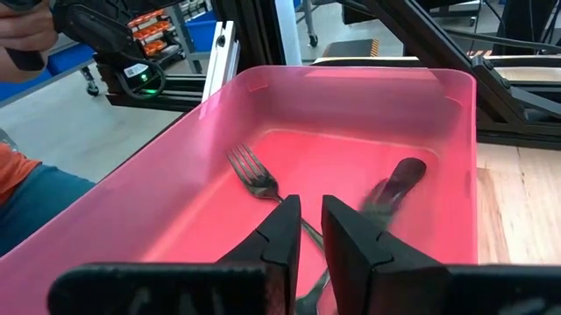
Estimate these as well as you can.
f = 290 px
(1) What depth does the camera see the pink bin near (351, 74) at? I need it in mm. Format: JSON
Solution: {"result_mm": 228}
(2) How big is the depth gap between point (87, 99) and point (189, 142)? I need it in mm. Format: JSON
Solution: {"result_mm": 2734}
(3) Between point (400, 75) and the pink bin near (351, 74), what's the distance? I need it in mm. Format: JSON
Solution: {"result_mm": 37}
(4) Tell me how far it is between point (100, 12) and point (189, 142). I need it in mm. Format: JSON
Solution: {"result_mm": 270}
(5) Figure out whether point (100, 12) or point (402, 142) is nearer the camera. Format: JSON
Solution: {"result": "point (402, 142)"}
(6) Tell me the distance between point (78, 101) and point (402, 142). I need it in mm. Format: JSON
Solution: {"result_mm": 3535}
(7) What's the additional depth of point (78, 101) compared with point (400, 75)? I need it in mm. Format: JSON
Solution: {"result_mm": 2718}
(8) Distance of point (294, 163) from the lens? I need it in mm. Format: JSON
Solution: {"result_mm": 248}
